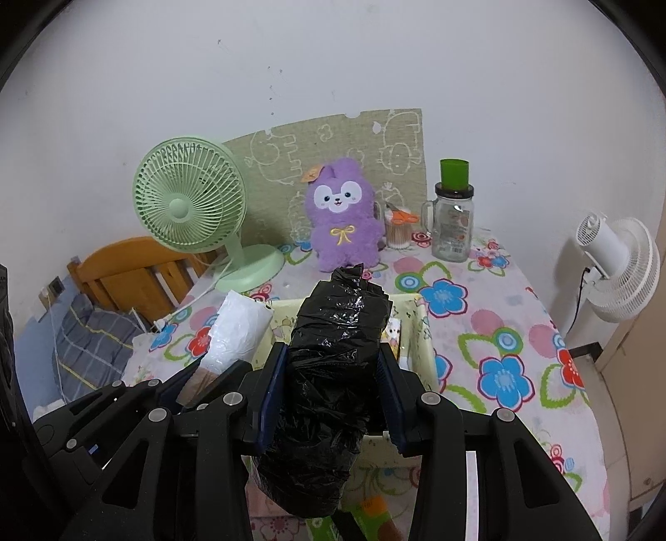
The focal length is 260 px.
How far is the point at (398, 240) beyond the black plastic bag roll at pixel (333, 354) as seen from the camera? Give it in inches. Number only.
Answer:
15.9
the depth at the point at (133, 199)? Give it in inches. Number only.
Answer:
13.3
More than 2.5in between the camera and the point at (223, 339)? True or false?
Answer:
True
The point at (464, 99) — depth? Give it in inches. Number only.
Answer:
14.6
I'd like the distance from the camera to the point at (275, 218). Give it in inches. Number only.
Answer:
23.5
What's the depth to the point at (526, 244)? Give it in inches. Number only.
Answer:
21.2
Please report the distance between the lens and the point at (327, 260). Give it in inches. Number only.
Answer:
18.9
